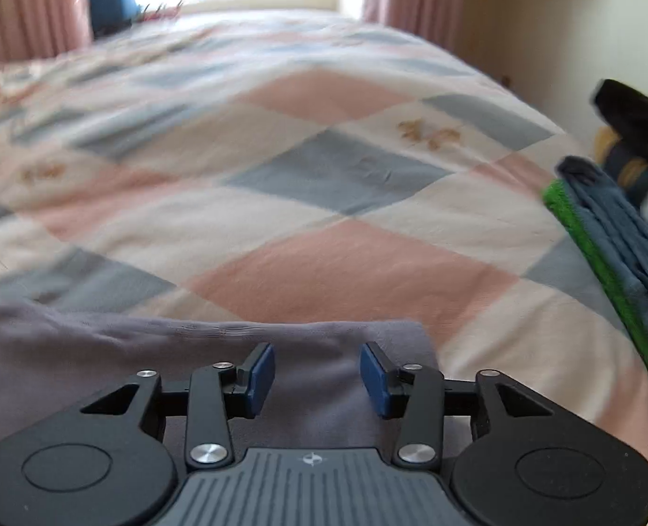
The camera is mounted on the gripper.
**Estimate how far from the lens point (557, 247) is. Use inches.**
I'd estimate 10.4 inches.

**Camera distance of the bed near (317, 179) (inches)?**
That's 12.1 inches.

**So which is further, point (331, 79) or the grey-lilac garment near (58, 353)?**
Point (331, 79).

